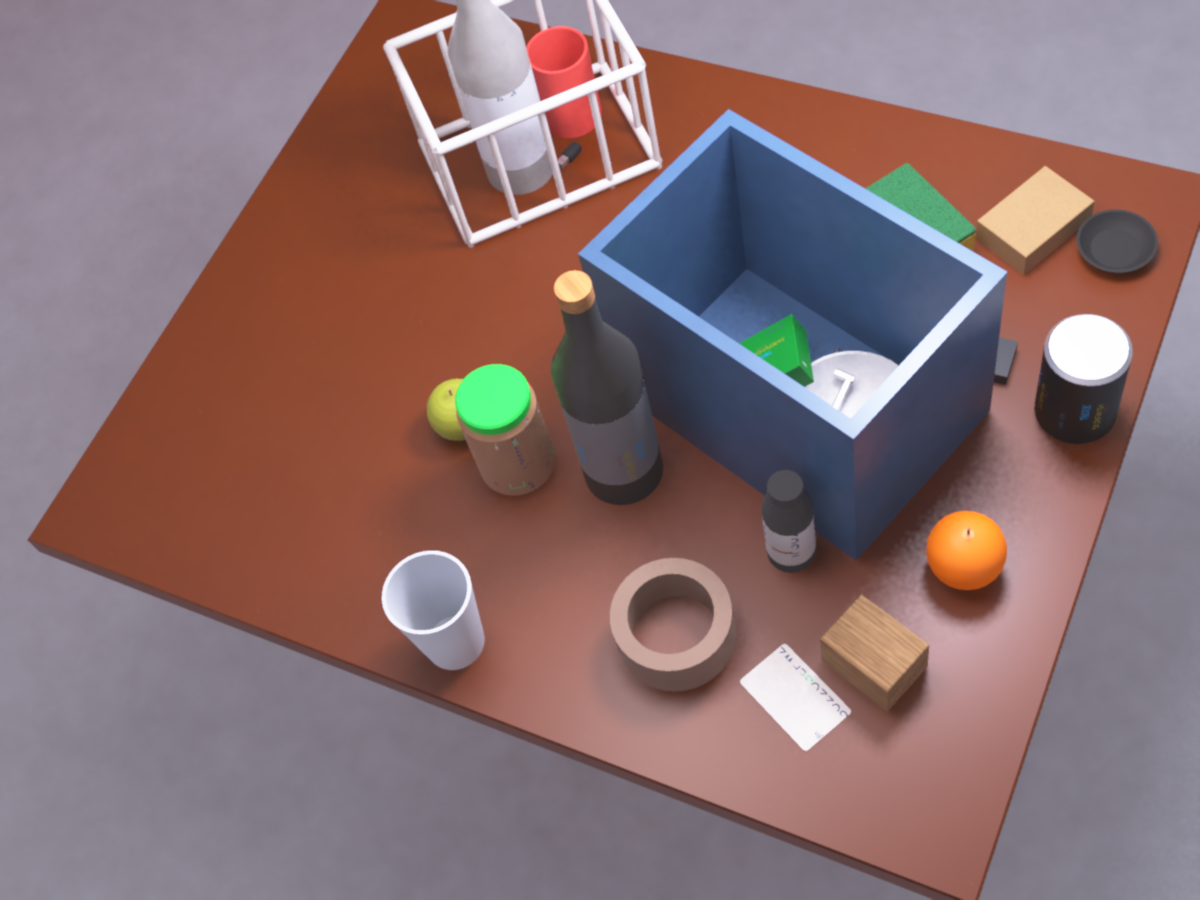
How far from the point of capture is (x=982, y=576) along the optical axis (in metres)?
1.37

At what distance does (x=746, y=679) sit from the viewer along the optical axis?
139.6 centimetres

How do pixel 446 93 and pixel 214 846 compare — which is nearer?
pixel 446 93

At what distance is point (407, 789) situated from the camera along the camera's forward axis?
2155 millimetres

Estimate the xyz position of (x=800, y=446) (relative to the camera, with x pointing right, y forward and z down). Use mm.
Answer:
(168, 1337, -3)

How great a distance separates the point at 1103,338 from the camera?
138.7 cm

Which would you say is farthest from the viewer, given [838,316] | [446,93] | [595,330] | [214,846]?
[214,846]

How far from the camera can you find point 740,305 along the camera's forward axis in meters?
1.59

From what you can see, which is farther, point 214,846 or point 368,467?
point 214,846

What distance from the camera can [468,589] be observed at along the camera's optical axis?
1.36 m

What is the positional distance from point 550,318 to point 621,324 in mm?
206

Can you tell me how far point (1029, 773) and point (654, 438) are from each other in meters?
0.88

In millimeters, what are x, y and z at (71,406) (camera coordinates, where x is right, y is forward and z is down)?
(-848, 2559, -70)

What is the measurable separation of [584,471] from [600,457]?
0.06m

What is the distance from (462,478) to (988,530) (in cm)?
49.9

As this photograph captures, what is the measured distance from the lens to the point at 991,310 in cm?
133.0

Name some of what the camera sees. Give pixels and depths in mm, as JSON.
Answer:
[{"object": "cup", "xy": [431, 604], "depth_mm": 1440}, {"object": "bowl", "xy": [1117, 241], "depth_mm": 1561}]

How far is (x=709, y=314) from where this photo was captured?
1590 mm
